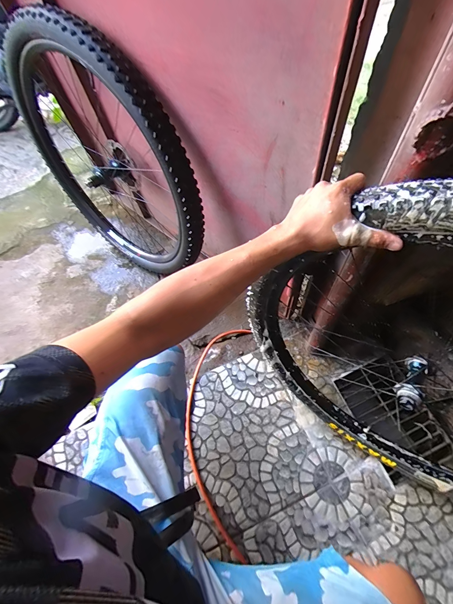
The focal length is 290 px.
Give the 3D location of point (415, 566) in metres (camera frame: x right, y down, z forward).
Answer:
(0.437, 0.609, 0.670)

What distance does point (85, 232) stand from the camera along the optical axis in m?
1.210

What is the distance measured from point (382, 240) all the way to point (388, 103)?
0.675 ft

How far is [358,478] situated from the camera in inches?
29.88

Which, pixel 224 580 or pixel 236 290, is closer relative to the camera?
pixel 236 290

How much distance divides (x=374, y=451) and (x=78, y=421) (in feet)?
2.718

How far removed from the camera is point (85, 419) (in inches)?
34.74

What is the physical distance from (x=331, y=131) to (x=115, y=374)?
1.401 ft

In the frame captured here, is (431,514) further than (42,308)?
No

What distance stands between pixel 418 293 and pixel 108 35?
32.00 inches

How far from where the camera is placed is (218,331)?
1003 mm

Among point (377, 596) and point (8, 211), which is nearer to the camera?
point (377, 596)

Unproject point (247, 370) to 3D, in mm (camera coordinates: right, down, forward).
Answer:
(65, 210, 895)

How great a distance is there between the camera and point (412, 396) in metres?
0.488

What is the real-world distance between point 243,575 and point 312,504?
0.316 metres

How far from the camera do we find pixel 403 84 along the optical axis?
0.358m

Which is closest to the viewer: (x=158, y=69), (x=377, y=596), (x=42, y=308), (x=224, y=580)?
(x=377, y=596)

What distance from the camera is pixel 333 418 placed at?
0.770 m

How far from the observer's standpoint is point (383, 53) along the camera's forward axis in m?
0.365

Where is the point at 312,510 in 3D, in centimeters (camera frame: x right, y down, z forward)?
(21.7, 52.4, 73.8)

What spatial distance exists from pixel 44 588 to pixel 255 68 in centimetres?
56.8

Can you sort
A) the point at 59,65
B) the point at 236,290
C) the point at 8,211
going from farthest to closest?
1. the point at 8,211
2. the point at 59,65
3. the point at 236,290

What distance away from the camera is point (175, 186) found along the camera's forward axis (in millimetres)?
653
